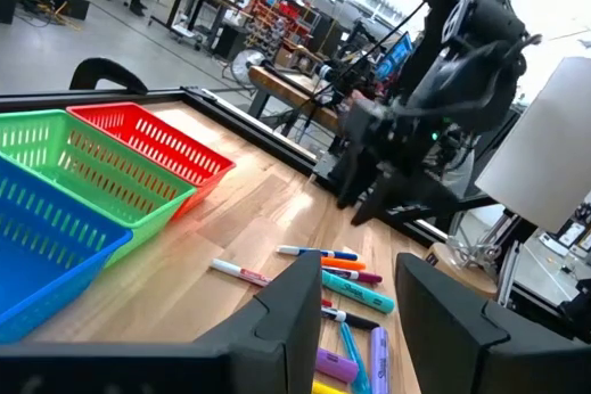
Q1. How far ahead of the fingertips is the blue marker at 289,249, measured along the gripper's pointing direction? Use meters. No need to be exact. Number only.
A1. 0.33

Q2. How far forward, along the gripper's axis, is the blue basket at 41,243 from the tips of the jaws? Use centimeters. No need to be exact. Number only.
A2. 15

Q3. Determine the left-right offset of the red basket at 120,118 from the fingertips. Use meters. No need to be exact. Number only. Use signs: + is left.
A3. 0.27

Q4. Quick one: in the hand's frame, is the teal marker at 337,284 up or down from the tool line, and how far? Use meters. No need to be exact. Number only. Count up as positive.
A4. -0.19

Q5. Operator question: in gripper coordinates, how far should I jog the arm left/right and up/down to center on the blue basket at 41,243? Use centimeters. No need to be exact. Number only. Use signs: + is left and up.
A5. (22, -6)

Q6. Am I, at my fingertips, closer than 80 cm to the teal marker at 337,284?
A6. yes

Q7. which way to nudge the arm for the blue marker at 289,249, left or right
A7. left

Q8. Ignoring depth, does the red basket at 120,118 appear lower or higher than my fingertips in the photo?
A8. higher

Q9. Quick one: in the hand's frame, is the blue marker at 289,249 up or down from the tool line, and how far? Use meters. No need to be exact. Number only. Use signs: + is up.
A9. -0.16

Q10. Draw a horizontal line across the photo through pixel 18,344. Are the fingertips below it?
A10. no

